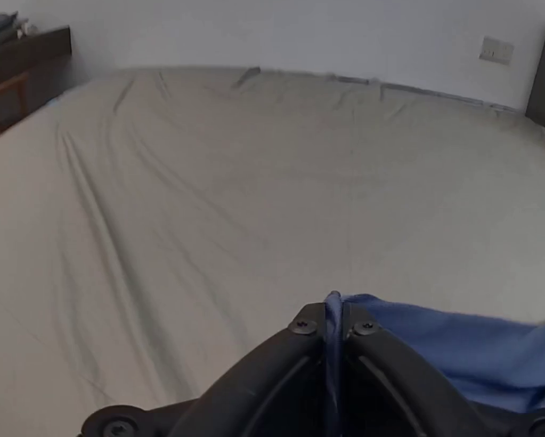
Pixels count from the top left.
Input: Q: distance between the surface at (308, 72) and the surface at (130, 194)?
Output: about 940mm
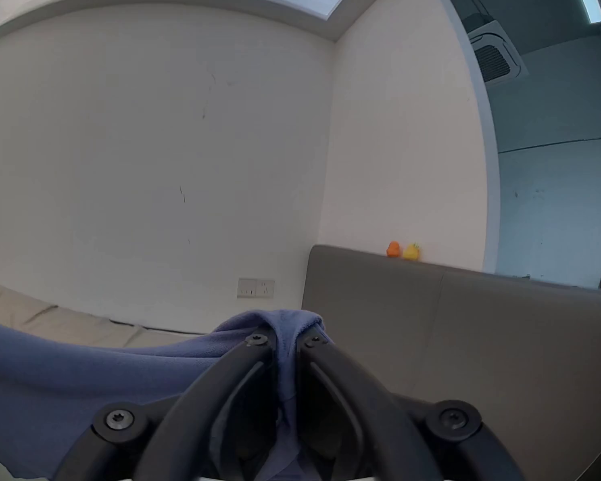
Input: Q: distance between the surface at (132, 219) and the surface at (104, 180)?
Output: about 239mm
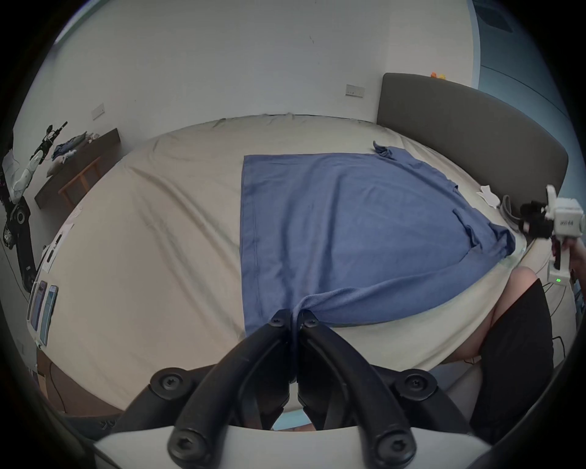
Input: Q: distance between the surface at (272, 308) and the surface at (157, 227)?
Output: about 268mm
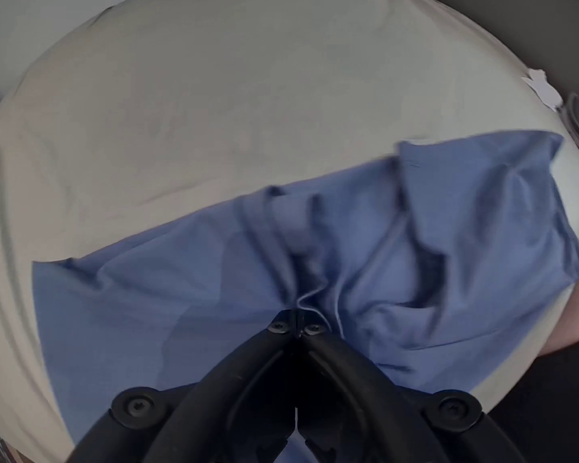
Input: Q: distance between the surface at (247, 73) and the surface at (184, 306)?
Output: about 225mm
